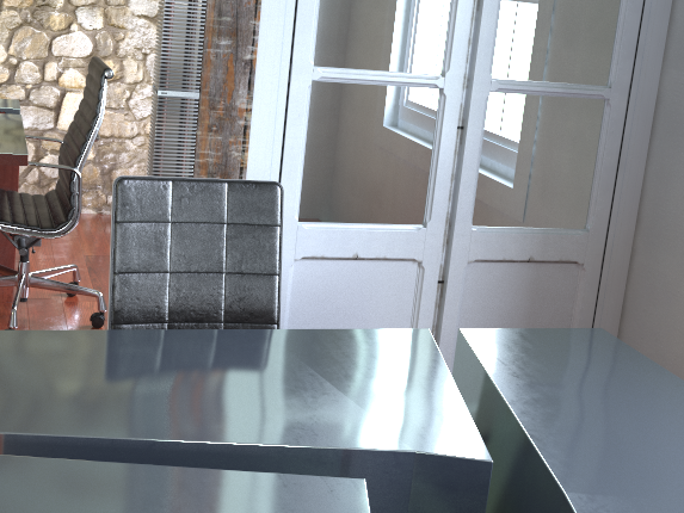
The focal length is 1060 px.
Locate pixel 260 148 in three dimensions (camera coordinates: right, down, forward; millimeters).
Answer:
(-227, -302, 2939)

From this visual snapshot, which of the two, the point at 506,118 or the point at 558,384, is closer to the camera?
the point at 558,384

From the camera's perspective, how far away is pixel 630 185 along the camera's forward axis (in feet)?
11.0

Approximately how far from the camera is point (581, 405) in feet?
7.04

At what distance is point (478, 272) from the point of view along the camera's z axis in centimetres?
329

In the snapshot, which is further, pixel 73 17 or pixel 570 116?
pixel 73 17

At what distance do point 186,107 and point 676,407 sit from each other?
1446 millimetres

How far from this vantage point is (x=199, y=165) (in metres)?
2.89

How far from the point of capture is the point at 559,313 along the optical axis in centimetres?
342

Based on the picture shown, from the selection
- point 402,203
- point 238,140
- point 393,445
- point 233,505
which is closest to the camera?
point 233,505

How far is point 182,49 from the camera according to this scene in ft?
9.09

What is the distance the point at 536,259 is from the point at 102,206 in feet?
10.4

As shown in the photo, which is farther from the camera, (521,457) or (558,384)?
(558,384)

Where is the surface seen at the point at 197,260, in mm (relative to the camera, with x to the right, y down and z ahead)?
(-357, 10, 2603)

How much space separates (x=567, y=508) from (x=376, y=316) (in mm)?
1514

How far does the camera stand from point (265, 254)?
2.65 meters

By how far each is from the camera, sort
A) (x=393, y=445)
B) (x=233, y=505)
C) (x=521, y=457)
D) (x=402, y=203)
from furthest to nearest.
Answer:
1. (x=402, y=203)
2. (x=521, y=457)
3. (x=393, y=445)
4. (x=233, y=505)

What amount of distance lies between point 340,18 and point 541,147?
76 cm

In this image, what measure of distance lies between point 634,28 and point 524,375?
141 centimetres

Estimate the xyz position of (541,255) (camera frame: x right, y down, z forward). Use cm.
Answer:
(62, 0, 332)

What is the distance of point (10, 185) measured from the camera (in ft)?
14.4

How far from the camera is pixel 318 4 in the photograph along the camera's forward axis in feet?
9.46

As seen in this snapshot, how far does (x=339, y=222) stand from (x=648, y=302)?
1015 mm
